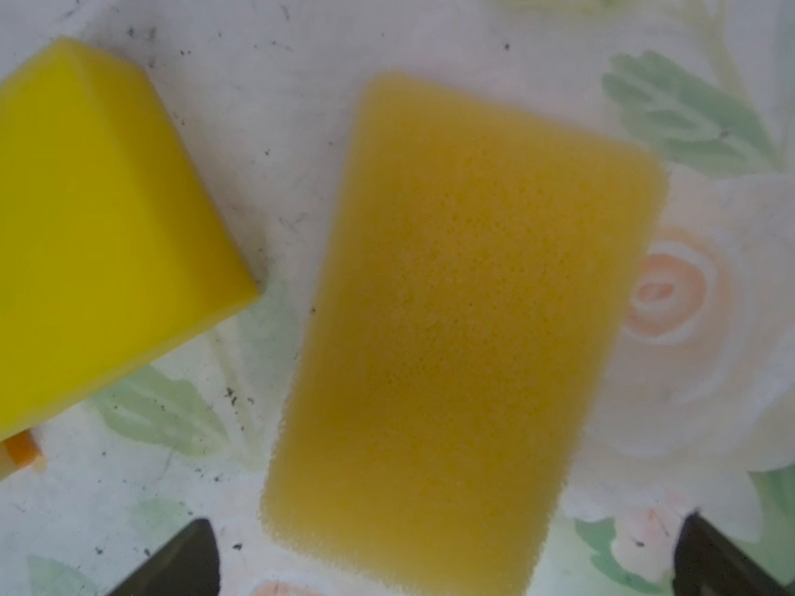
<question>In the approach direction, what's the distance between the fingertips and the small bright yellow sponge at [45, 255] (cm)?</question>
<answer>4.5</answer>
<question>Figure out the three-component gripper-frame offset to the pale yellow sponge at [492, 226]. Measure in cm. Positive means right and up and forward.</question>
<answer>1.2, 5.1, 3.4</answer>
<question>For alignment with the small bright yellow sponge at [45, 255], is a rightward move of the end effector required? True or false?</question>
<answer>false</answer>
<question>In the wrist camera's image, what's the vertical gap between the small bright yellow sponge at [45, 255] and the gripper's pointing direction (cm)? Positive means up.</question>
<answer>4.1</answer>
